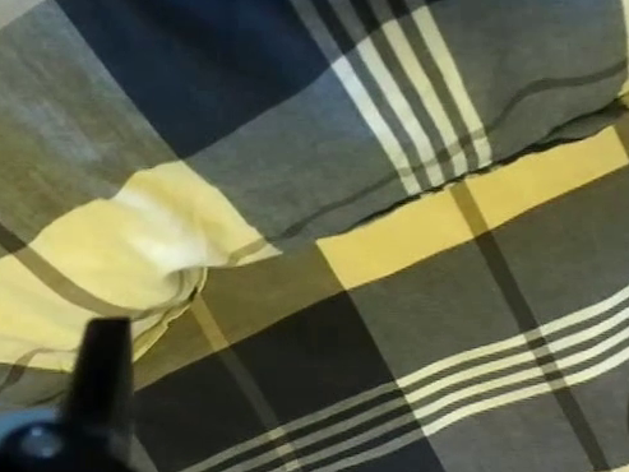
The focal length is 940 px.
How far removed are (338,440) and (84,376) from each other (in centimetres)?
43.1

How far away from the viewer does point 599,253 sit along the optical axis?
1.656 ft

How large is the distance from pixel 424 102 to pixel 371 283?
0.187 metres

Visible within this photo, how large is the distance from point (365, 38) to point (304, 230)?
0.320ft

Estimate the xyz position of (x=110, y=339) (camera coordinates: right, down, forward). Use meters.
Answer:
(-0.032, 0.016, 0.144)

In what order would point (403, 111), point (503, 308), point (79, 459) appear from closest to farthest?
point (79, 459) < point (403, 111) < point (503, 308)

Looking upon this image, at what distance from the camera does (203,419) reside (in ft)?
1.797

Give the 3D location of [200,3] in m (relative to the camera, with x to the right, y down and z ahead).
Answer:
(-0.036, -0.073, 0.294)

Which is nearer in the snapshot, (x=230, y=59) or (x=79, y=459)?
(x=79, y=459)

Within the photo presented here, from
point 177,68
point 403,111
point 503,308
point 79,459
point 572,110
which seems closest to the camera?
point 79,459

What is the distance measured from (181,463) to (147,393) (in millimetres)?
51

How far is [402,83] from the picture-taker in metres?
0.334

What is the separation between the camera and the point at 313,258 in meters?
0.513

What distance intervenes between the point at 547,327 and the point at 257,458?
0.599ft

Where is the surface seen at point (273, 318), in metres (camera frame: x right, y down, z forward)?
(-0.024, 0.046, 0.526)

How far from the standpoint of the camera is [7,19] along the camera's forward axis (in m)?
0.286

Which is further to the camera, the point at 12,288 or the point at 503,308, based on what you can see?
the point at 503,308

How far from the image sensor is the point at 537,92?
0.370 metres

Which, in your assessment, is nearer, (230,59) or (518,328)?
(230,59)

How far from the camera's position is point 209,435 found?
0.552 metres

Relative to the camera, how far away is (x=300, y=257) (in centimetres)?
51.3

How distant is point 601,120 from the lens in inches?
16.19

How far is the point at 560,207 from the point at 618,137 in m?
0.043
